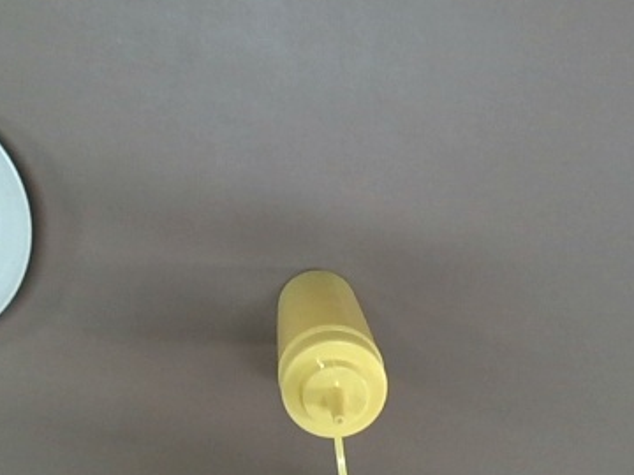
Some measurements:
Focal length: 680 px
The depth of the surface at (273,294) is 21in.
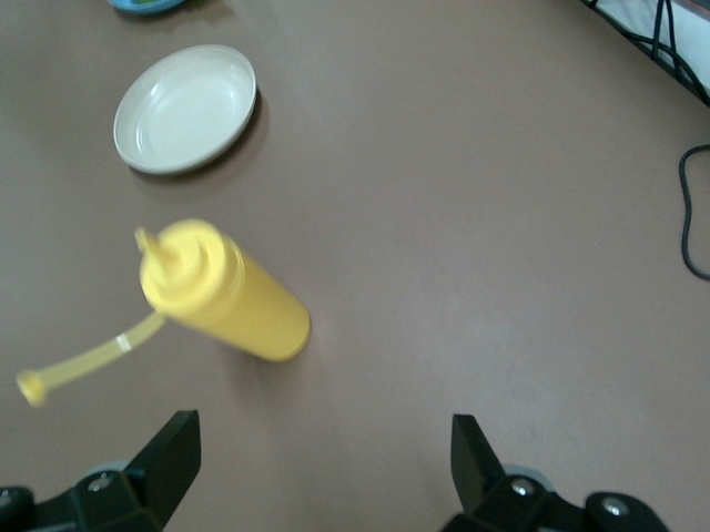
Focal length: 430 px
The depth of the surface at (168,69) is 23in.
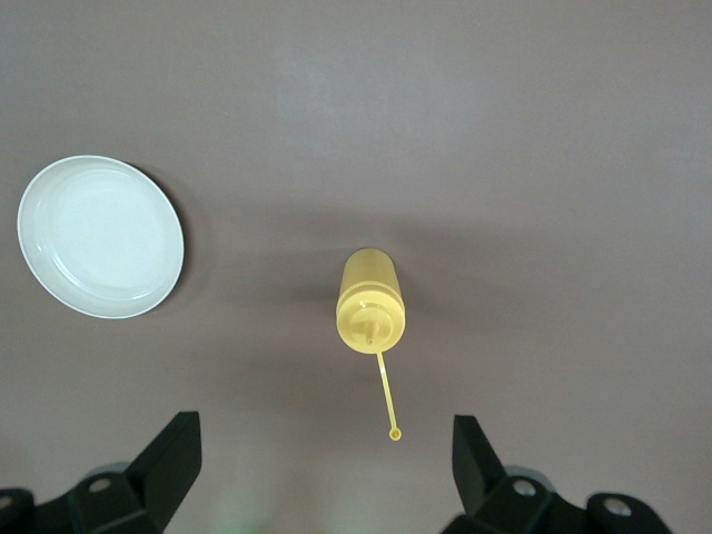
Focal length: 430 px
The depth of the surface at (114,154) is 20in.
